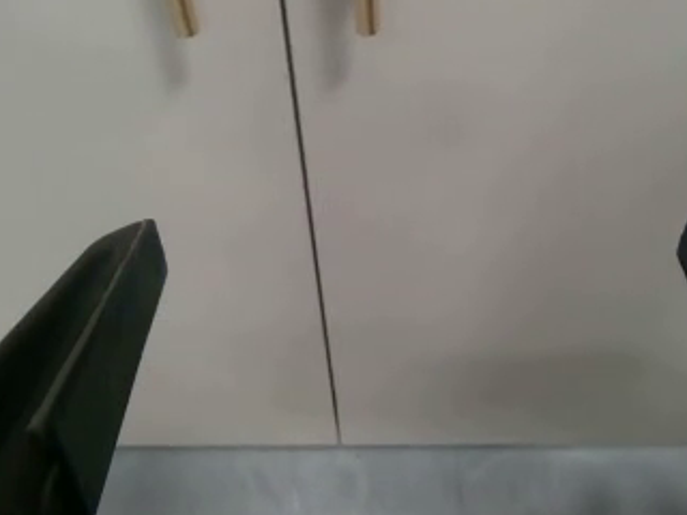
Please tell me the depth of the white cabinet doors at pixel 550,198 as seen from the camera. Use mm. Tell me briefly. The depth is 411 mm.
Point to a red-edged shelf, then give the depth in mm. The camera can't see the red-edged shelf from here.
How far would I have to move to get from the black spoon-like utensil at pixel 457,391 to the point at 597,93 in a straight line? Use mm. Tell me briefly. I don't see the black spoon-like utensil anywhere in the frame.
